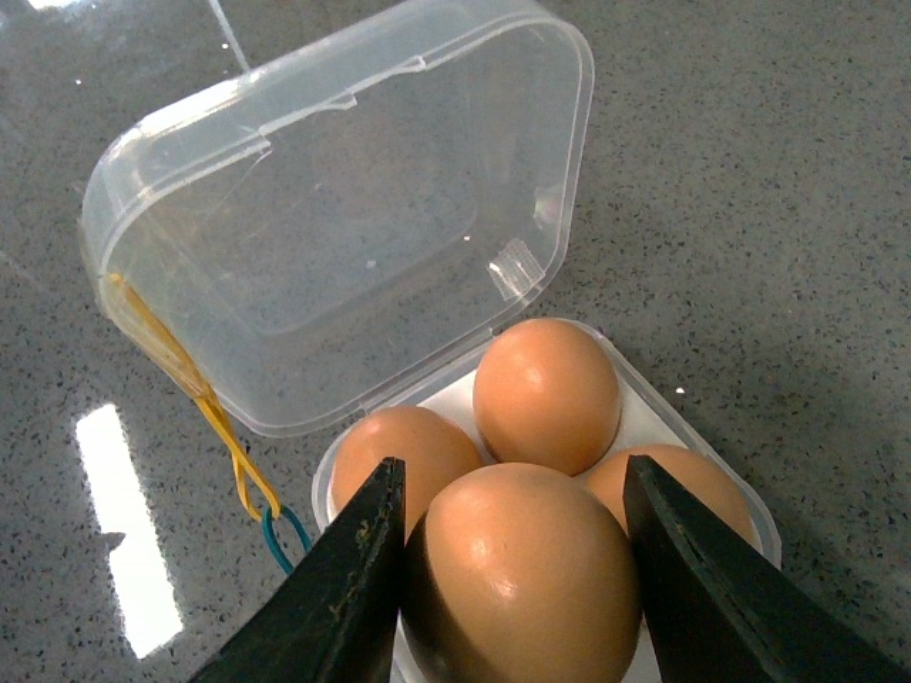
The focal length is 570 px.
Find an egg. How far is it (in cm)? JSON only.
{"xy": [523, 586], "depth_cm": 7.8}
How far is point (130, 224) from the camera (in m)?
0.085
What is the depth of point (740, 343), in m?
0.211
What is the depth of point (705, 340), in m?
0.213
